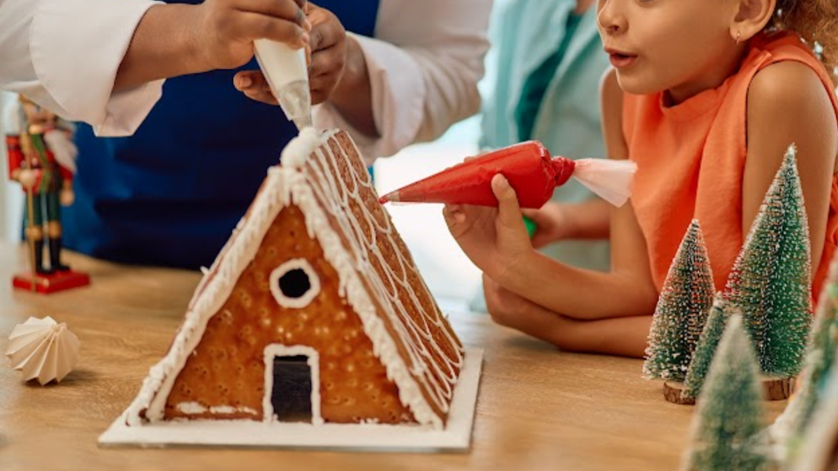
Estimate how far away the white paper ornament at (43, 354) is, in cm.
122.1
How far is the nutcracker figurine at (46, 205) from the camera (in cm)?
160.1
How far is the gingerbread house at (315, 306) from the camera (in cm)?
106.7
